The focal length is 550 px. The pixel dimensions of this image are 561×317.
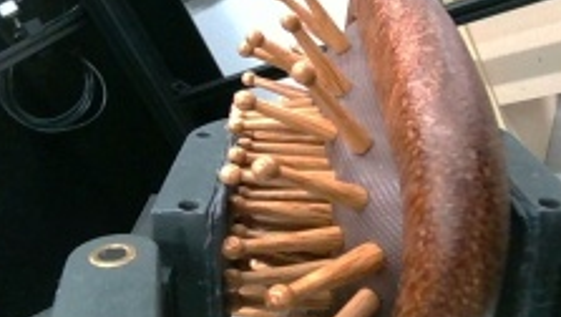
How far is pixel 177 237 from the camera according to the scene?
0.268 ft

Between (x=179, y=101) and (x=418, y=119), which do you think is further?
(x=179, y=101)

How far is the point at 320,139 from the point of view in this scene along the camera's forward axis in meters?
0.103

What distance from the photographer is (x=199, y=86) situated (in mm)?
1462

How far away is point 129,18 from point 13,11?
0.271 meters

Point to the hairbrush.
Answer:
(393, 232)

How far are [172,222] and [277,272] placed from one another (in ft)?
0.062

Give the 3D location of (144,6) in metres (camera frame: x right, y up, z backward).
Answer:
(-0.351, 0.395, -1.403)

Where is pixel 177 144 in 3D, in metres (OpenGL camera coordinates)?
(-0.289, 0.041, -1.549)

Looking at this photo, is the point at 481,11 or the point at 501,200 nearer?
the point at 501,200

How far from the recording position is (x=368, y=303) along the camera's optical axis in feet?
0.269

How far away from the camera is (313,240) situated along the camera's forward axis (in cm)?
9.0

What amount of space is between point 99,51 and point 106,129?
21.3 cm

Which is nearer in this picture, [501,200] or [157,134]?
[501,200]

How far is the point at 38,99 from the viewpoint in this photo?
1407 millimetres

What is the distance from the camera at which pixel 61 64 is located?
145.5 cm

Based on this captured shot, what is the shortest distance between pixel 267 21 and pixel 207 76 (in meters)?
0.247

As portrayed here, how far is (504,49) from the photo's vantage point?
4.246ft
